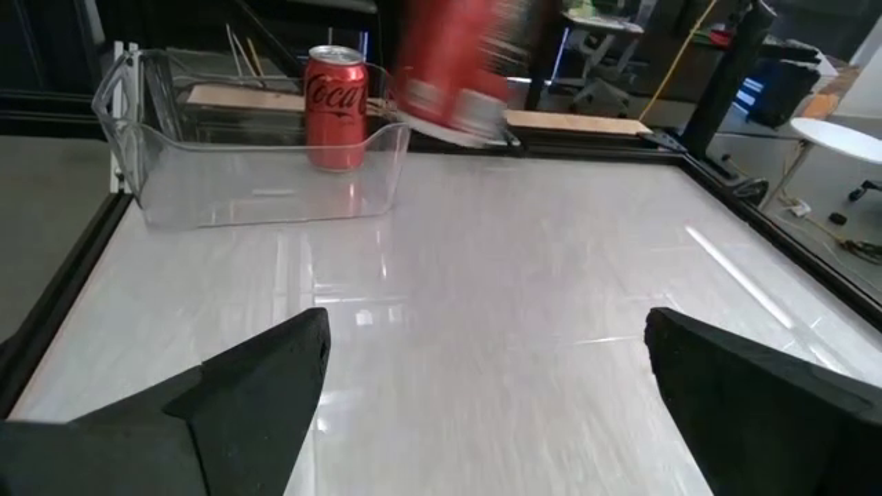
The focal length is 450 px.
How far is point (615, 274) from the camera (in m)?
0.462
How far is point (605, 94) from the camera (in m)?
3.434
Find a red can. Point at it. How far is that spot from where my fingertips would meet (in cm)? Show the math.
Where the fingertips would meet: at (491, 327), depth ~ 10.9 cm
Red can: at (335, 90), depth ~ 48.2 cm
Forward = object depth - fingertip depth = 48.2 - 10.9 = 37.3 cm
Right of the fingertips ~ -13.1 cm
Down from the fingertips ~ -19.0 cm
Distance = sqrt(forward**2 + right**2 + down**2) = sqrt(37.3**2 + (-13.1)**2 + (-19.0)**2) = 43.9 cm
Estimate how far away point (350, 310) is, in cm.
36.6
